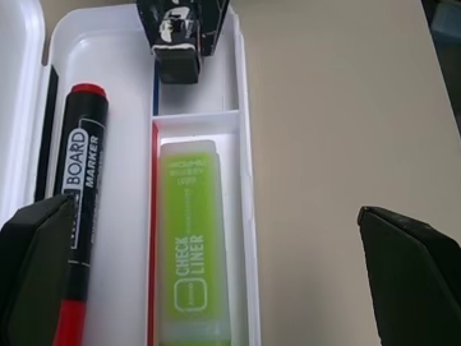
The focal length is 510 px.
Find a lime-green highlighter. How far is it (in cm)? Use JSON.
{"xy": [192, 284], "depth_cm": 17.7}
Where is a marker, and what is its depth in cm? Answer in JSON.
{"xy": [78, 173], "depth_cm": 19.7}
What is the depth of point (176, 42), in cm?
19.1
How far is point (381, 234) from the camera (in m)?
0.11
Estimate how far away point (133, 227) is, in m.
0.20
